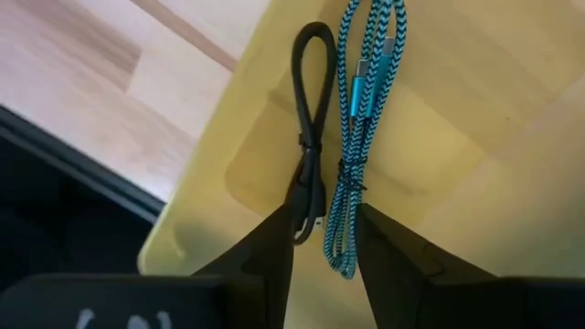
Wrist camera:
Prompt: Find the yellow tray. Give the pixel, then the depth in cm. Write "n/a" for anything that's not in the picture.
Response: column 439, row 137, 13.9 centimeters

